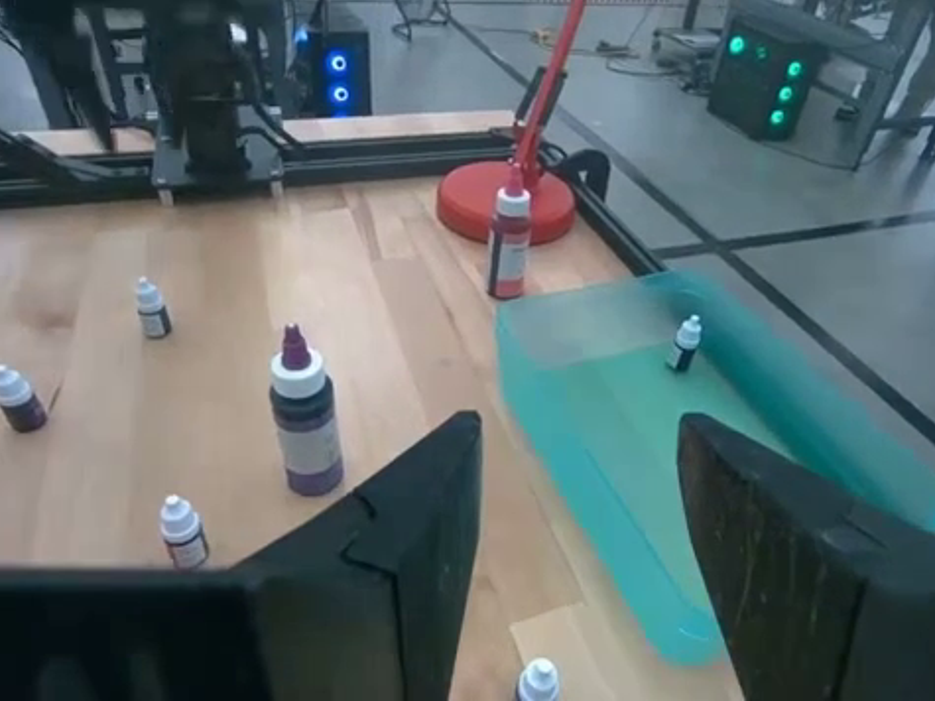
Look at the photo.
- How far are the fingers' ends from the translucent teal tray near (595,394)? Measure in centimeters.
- 38.3 centimeters
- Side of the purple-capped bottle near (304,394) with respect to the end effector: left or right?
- left
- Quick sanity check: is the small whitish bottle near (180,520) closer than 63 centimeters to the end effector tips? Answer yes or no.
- yes
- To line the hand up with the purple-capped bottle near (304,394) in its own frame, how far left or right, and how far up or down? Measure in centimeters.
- left: 12.5 centimeters, then down: 9.0 centimeters
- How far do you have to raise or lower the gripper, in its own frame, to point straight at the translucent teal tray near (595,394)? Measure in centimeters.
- down: 15.1 centimeters
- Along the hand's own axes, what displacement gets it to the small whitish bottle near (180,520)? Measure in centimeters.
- left: 18.5 centimeters, then down: 14.5 centimeters, then forward: 18.0 centimeters
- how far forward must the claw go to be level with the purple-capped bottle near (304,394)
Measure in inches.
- 8.5 inches
